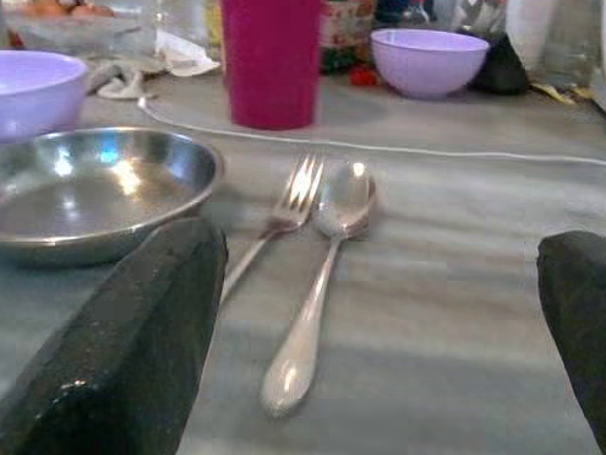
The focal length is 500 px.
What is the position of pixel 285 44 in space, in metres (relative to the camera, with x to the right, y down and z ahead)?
(-0.015, -0.162, 0.436)

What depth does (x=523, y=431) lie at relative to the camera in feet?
0.60

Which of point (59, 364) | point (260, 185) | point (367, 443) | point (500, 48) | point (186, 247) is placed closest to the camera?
point (59, 364)

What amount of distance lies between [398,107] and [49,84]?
0.36m

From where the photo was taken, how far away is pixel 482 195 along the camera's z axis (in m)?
0.36

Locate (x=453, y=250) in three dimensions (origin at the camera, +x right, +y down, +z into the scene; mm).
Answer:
(90, 14, 290)

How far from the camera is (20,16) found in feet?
2.12

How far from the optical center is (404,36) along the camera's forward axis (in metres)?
0.65

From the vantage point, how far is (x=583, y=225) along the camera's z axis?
32.1 centimetres

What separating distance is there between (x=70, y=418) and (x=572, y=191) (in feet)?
1.27

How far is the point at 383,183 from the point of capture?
1.215 feet

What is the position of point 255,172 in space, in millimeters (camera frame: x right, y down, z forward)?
(-36, -42, 378)

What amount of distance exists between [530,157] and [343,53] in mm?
342

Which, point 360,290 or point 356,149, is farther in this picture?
point 356,149

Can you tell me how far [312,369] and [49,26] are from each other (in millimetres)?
621

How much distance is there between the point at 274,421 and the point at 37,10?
0.76m

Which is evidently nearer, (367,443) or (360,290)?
(367,443)

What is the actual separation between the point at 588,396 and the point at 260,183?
11.66 inches

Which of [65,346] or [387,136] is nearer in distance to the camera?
[65,346]

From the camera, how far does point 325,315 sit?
23.7cm

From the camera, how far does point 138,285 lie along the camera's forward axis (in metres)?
0.07

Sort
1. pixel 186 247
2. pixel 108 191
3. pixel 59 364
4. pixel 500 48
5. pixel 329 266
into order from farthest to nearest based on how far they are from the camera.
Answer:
pixel 500 48 > pixel 108 191 > pixel 329 266 > pixel 186 247 > pixel 59 364

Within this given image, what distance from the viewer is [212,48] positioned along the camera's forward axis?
77.9 centimetres
